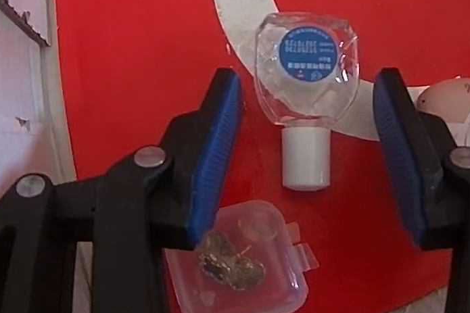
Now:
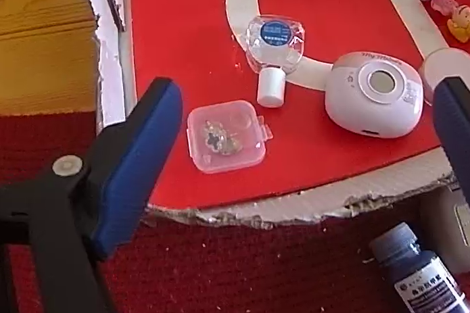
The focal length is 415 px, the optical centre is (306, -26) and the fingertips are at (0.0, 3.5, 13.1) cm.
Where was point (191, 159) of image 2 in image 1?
[179, 308]
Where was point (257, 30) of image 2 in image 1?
[275, 46]
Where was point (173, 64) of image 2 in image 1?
[130, 107]
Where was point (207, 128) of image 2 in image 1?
[203, 249]
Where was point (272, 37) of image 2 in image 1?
[302, 64]
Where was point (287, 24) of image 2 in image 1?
[326, 33]
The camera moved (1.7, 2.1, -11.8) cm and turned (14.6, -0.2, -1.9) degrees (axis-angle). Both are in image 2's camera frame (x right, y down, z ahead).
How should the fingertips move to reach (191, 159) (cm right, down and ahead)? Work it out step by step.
In image 1: (179, 308)
Lens distortion: too large to triangulate
Estimated depth ≈ 18.7 cm
Right of the camera ≈ -5.7 cm
Down from the camera ≈ 9.2 cm
Offset = (right, down, depth) - fingertips = (-5.7, 9.2, 18.7) - (0.0, 3.5, 13.1) = (-5.7, 5.7, 5.6) cm
Would the fingertips close on that exact spot? no
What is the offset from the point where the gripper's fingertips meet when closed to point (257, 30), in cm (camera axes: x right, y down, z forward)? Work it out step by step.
In image 1: (275, 46)
Lens distortion: small
Without the rotation = (275, 46) rotated by (-14.6, 0.2, 1.9) degrees = (270, 161)
Parallax in y = 161 - 30 = 131 px
Pixels from centre = 161 - (-26) = 187 px
Depth = (focal length * move down - pixels from centre * move ahead) / parallax = (415 * 2.1 - 187 * (-11.8)) / 131 = (871.5 - (-2206.6)) / 131 = 3078.1 / 131 = 23.5 cm
Right of the camera = (x - centre x) * depth / focal length = (257 - 306) * 23.5 / 415 = -2.8 cm
Down from the camera = (y - centre y) * depth / focal length = (30 - (-26)) * 23.5 / 415 = 3.2 cm
Offset = (right, down, depth) - fingertips = (-2.8, 3.2, 23.5) - (0.0, 3.5, 13.1) = (-2.8, -0.3, 10.4) cm
Would the fingertips close on that exact spot? no
